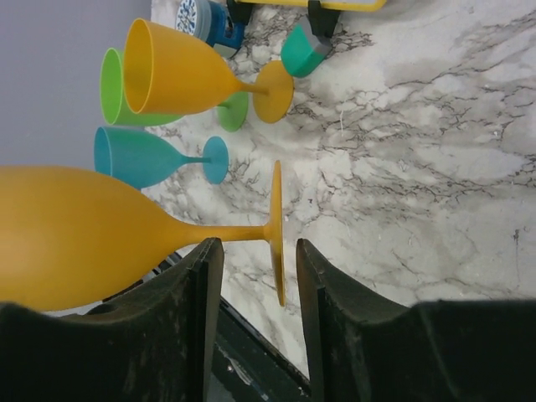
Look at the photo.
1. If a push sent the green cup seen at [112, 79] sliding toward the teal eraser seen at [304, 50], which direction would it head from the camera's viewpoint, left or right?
Right
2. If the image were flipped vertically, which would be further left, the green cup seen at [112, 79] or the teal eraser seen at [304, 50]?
The green cup
